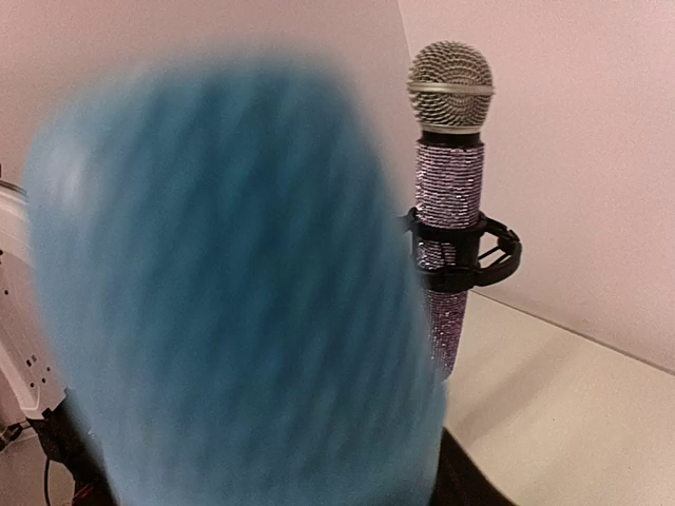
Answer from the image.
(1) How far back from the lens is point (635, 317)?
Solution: 42.8 centimeters
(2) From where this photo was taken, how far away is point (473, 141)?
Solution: 18.6 centimeters
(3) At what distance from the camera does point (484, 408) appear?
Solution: 43.6 centimeters
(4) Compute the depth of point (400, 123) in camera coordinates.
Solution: 72.5 centimeters
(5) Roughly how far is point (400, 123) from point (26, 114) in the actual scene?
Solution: 71.1 centimeters
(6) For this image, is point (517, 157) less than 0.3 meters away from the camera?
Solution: No
